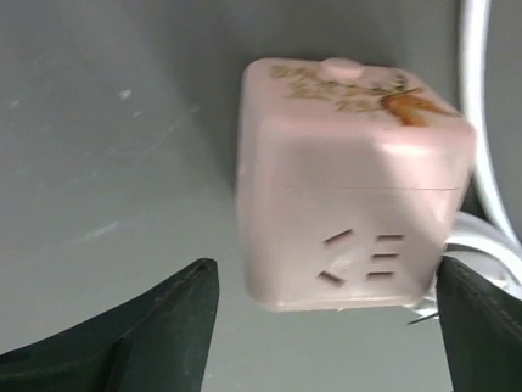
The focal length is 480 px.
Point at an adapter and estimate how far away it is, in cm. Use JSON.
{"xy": [355, 157], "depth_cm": 10.9}
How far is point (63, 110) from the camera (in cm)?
14.5
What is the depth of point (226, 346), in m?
0.215
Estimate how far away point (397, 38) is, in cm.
15.5
